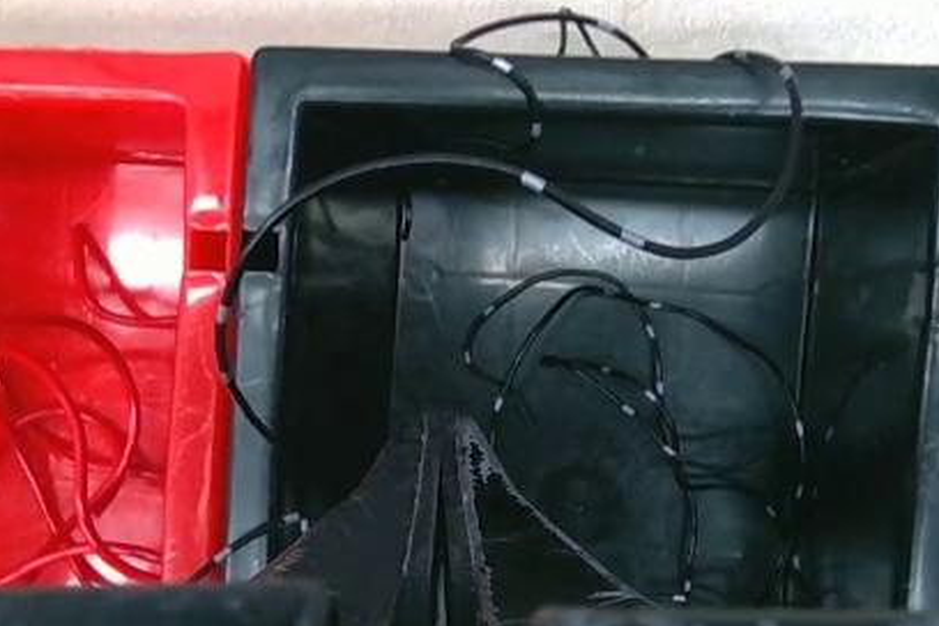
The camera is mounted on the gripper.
Q: How far do the fingertips need to slide left or right to match up with the black bin at x=864, y=286?
A: 7.9cm to the right
Q: How much farther forward along the tool axis is the black bin at x=864, y=286 than the fingertips?
A: 3.2cm
